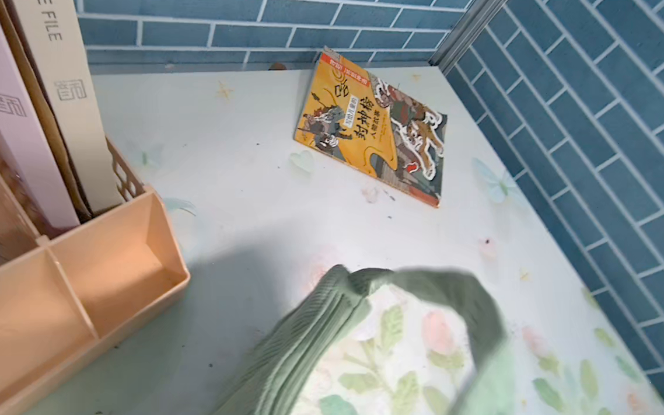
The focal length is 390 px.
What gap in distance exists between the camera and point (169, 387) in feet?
1.061

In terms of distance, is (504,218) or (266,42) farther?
(504,218)

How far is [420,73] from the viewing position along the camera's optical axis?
0.727 metres

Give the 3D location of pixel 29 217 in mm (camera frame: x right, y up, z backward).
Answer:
(-219, -7, -266)

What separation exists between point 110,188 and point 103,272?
0.343 feet

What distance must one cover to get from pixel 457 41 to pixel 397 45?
0.405 ft

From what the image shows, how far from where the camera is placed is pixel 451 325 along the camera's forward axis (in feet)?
1.596

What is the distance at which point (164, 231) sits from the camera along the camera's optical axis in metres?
0.318

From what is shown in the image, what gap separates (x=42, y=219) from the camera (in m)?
0.258

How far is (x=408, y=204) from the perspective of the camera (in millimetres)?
561

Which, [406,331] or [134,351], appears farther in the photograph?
[406,331]

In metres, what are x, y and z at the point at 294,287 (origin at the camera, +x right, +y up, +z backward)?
(-0.042, -0.081, -0.422)

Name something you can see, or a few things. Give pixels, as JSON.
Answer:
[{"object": "strap", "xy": [415, 282]}]

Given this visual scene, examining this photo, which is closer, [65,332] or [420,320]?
[65,332]

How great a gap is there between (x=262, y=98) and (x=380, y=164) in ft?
0.608

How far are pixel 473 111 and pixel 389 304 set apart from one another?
1.500ft

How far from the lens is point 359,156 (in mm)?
552

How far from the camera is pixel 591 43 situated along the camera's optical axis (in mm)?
603
